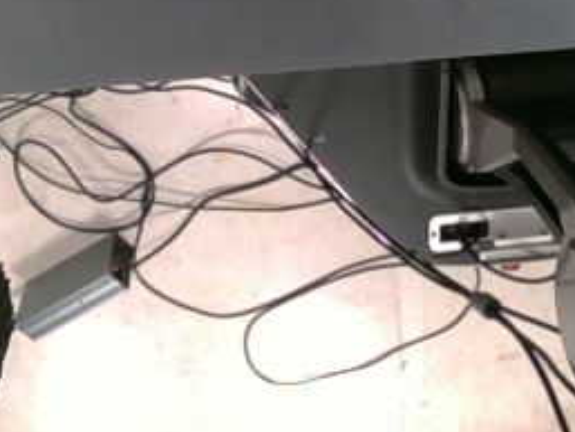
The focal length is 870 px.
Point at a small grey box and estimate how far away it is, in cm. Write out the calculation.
Position in the image: (92, 276)
Edges: (61, 262), (87, 309)
Apparent size = sqrt((87 - 61)**2 + (309 - 262)**2) = 54 px
Actual size ~ 9.3 cm
Depth = focal length * actual size / apparent size = 870 * 9.3 / 54 = 149.8 cm
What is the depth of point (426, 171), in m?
0.99
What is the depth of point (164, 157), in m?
1.33
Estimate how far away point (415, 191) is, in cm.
100.8
